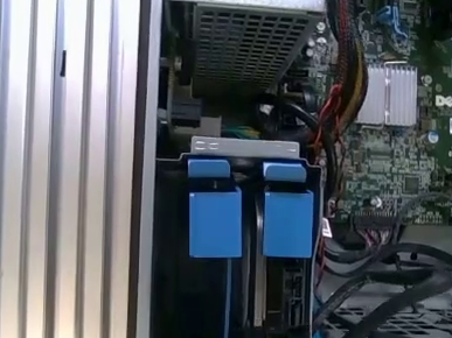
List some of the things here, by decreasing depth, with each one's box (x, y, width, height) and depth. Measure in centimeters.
1. silver heatsink: [356, 64, 62, 63]; 32.9 cm
2. black cable: [324, 247, 46, 18]; 32.6 cm
3. black cable: [253, 93, 61, 52]; 28.2 cm

